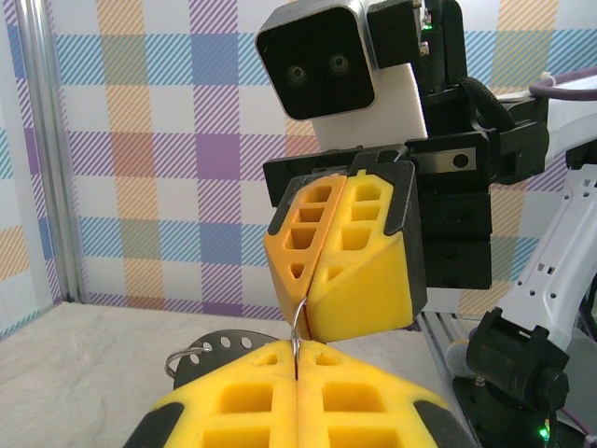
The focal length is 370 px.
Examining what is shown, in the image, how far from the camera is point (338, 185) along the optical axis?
141 mm

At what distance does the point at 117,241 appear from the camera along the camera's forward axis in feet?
2.57

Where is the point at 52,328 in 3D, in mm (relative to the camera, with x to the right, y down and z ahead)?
(-429, 183, 647)

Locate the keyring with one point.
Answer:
(296, 325)

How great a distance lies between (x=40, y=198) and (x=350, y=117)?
30.73 inches

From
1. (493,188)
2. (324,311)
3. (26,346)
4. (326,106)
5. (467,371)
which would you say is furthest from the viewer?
(493,188)

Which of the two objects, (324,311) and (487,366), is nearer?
(324,311)

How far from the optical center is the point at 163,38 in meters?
0.67

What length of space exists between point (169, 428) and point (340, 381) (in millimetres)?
32

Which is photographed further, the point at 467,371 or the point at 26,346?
the point at 26,346

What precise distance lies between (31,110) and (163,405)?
83.4 cm

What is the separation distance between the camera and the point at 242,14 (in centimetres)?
64.6

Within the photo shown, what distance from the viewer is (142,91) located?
2.299 feet

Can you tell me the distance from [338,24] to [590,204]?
0.39m

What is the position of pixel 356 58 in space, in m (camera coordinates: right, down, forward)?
(0.024, -0.062, 0.137)

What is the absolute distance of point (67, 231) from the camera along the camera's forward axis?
768 millimetres

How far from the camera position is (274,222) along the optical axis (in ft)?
0.45

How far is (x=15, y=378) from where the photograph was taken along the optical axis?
0.51m
